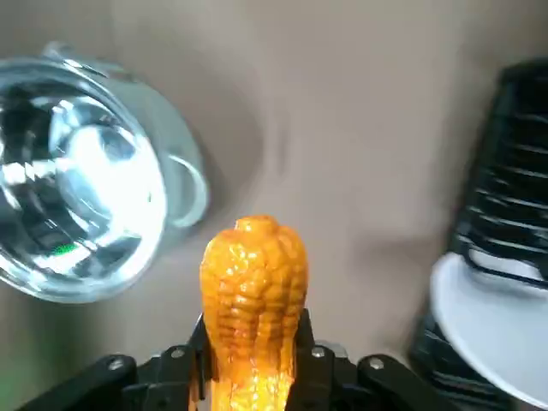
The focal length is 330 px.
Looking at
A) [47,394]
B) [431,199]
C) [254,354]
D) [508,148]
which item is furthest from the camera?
[431,199]

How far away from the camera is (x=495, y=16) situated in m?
0.36

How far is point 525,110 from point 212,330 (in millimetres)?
401

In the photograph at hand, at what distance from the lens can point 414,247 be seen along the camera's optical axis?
0.44 meters

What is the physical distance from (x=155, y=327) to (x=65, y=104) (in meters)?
0.34

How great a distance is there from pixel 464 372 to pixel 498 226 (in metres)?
0.18

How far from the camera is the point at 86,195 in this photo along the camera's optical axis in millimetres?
418

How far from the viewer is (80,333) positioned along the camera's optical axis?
0.52m

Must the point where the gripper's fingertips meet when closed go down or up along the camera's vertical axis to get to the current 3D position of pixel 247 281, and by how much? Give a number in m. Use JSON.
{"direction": "up", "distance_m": 0.029}

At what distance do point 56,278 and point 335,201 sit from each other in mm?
339

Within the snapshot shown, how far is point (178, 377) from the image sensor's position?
0.10 metres

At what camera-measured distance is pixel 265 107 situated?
411 mm

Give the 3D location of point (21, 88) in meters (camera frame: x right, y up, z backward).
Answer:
(-0.260, 0.122, -0.337)

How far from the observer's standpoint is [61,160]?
405mm

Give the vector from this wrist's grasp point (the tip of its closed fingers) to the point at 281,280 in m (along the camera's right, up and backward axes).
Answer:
(0.011, 0.029, 0.039)

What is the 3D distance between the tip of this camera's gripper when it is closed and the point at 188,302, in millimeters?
367

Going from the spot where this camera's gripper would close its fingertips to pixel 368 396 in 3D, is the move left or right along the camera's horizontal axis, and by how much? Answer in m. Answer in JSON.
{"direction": "right", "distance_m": 0.036}

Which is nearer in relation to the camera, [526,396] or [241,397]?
[241,397]

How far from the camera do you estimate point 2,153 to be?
37.3 cm

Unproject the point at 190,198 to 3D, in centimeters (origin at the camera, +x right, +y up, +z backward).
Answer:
(-8.3, 0.9, -32.4)

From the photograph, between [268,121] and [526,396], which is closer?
[526,396]

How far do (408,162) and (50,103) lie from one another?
42.0cm

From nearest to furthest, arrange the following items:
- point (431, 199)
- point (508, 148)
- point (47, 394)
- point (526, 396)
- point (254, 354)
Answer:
point (47, 394), point (254, 354), point (526, 396), point (508, 148), point (431, 199)

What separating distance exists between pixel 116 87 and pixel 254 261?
0.29 meters

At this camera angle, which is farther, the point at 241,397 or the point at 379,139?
the point at 379,139

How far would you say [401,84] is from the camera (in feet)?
1.28

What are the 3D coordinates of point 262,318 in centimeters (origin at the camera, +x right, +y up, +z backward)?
(-0.4, -3.9, -11.6)
